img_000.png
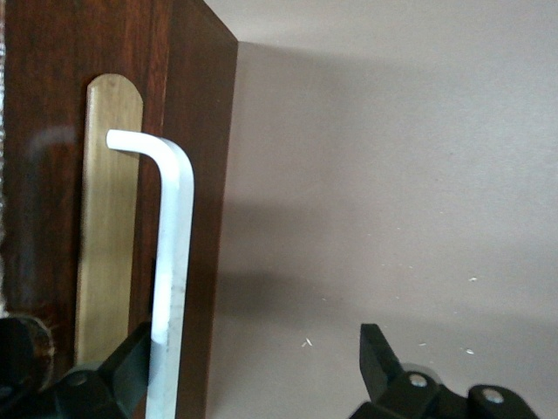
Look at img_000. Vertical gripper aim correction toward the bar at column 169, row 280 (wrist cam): up
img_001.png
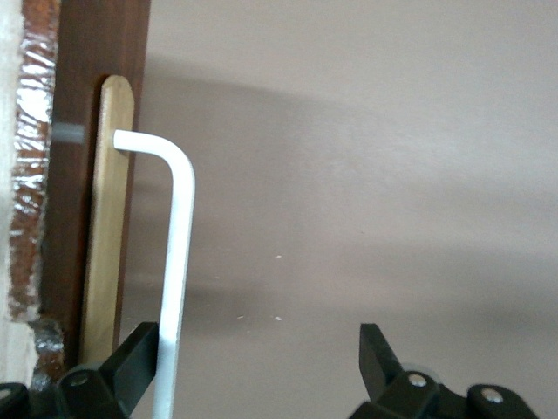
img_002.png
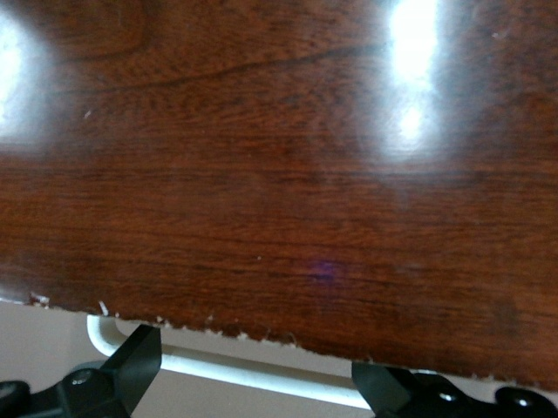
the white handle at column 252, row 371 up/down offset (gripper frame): 12 millimeters down
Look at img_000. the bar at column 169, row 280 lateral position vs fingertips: 34 millimeters to the left
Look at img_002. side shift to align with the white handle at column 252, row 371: 3 millimeters to the left
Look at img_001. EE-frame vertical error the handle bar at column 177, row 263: 46 millimeters up
